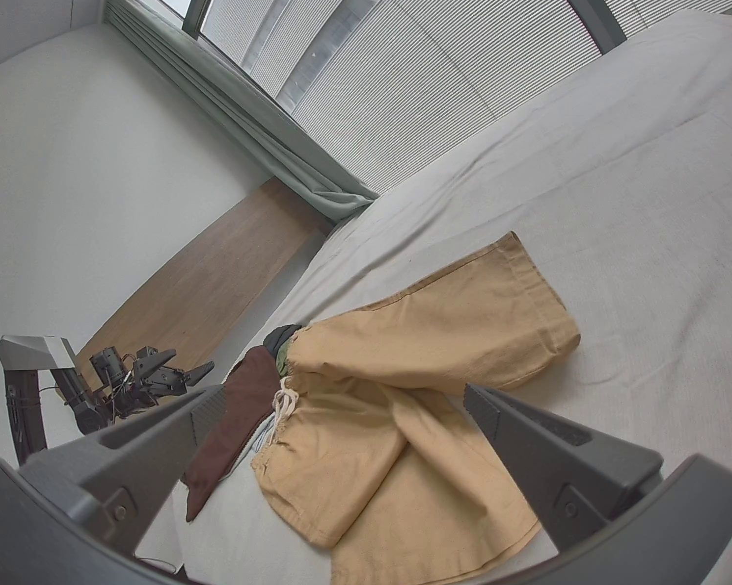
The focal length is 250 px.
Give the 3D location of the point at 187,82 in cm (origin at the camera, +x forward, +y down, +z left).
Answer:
(91.4, -115.1, 98.4)

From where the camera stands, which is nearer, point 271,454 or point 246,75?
point 271,454

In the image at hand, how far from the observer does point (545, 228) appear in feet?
0.997

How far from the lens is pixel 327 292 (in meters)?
0.728

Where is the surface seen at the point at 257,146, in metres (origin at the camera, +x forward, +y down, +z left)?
(1.119, -0.758, 0.566)

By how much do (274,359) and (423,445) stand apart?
1.495 feet

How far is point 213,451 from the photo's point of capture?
44.3cm

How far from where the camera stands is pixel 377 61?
2.614 feet

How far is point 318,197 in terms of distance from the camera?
1.234 metres

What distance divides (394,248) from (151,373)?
22.62 inches

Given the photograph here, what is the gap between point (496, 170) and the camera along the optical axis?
1.683ft

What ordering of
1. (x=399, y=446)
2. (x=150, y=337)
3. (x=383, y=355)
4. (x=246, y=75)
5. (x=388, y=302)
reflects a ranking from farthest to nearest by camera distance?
(x=246, y=75)
(x=150, y=337)
(x=388, y=302)
(x=383, y=355)
(x=399, y=446)

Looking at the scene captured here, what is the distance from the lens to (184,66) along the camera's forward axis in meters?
0.839

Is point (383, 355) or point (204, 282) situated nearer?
point (383, 355)

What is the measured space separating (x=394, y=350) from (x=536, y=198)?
0.326 metres

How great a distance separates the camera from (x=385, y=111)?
95.5cm

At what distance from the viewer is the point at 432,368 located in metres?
0.227

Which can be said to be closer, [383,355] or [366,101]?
[383,355]

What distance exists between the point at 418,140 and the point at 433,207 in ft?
1.988

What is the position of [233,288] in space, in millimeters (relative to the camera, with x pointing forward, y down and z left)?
(1027, -10, 576)

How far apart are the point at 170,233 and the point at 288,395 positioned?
38.55 inches

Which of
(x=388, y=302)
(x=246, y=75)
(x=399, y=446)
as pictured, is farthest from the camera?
(x=246, y=75)

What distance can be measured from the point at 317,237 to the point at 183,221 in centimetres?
70.9
